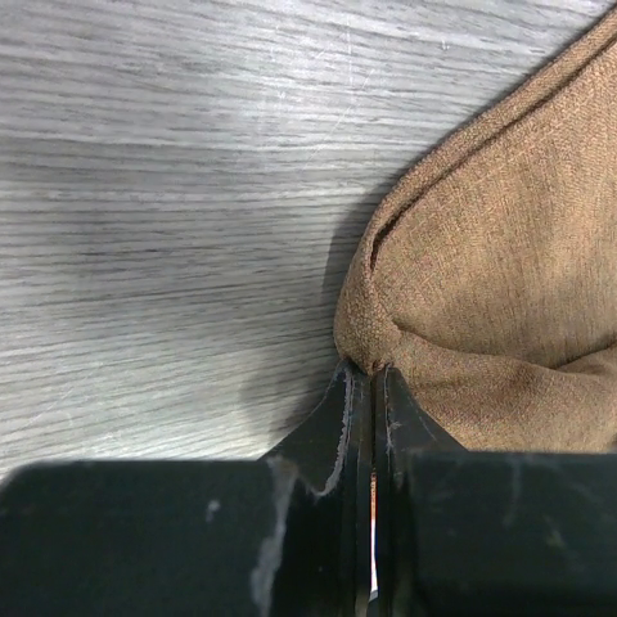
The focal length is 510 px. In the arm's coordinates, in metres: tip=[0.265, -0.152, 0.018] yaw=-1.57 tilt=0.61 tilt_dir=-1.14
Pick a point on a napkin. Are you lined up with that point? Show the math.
Napkin: pixel (575, 244)
Going straight down, the gripper lands at: (357, 358)
Gap right in the picture ≈ 0.092 m
Gap up in the picture ≈ 0.014 m
Picture right, in the arm's axes = (cos(yaw), sin(yaw)) = (cos(-1.57), sin(-1.57)) = (0.001, -1.000)
Picture up, in the arm's axes = (-sin(yaw), cos(yaw)) = (1.000, 0.001)
Move = gap right * picture right + gap up * picture up = 0.092 * (0.001, -1.000) + 0.014 * (1.000, 0.001) = (0.014, -0.092) m
New position = tip + move = (0.265, -0.152) + (0.014, -0.092) = (0.279, -0.244) m
Distance to move = sqrt(0.014^2 + (-0.092)^2) = 0.093 m
Lined up (within 0.02 m)? 0.093 >= 0.02, so no
